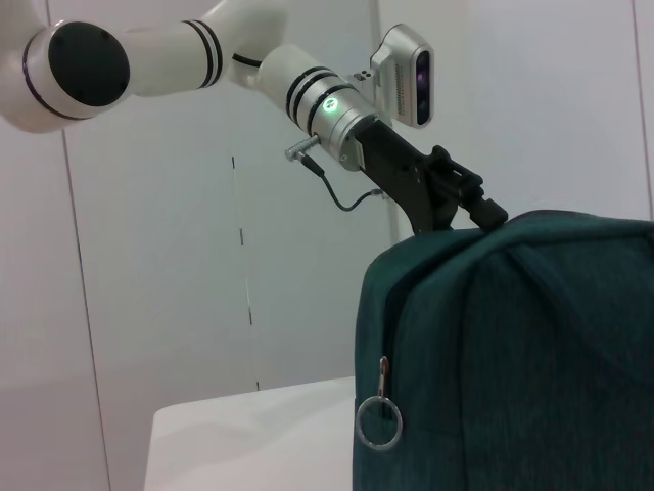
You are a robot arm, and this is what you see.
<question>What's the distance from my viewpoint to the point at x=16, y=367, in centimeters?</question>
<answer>142.5 centimeters.</answer>
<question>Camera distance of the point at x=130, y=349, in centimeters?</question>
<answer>142.8 centimeters.</answer>
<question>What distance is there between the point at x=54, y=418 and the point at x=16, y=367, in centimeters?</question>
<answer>14.6 centimeters.</answer>
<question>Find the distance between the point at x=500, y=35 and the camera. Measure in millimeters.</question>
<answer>905 millimeters.</answer>
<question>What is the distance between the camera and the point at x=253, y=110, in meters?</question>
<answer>1.373 meters.</answer>
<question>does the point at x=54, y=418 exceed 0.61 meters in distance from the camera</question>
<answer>Yes.</answer>
